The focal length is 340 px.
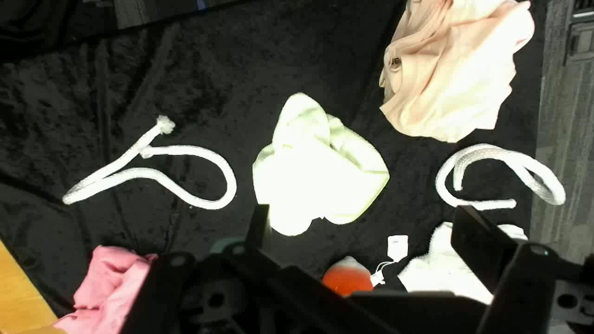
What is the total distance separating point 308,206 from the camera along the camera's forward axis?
50.7cm

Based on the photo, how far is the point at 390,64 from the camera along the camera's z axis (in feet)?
1.360

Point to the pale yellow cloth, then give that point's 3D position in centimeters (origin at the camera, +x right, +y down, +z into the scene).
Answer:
(320, 171), at (3.0, 0.4, 46.4)

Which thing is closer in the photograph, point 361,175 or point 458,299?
point 458,299

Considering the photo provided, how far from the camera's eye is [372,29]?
44.1 centimetres

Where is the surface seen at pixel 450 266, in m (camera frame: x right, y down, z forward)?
(0.245, 0.158, 0.550)

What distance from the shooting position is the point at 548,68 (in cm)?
136.4

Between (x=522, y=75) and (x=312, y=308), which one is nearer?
(x=312, y=308)

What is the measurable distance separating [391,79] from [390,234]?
27.3cm

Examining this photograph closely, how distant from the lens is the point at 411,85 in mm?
404

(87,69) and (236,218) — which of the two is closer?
(87,69)

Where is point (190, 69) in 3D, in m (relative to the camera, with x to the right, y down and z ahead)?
(-0.144, -0.133, 0.454)

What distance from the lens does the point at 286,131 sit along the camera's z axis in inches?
17.91

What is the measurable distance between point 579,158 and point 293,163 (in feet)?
5.500

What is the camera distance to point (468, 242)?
0.146 meters

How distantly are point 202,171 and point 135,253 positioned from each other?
197 millimetres

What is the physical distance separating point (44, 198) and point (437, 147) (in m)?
0.603

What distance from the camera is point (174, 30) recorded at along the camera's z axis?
1.422ft
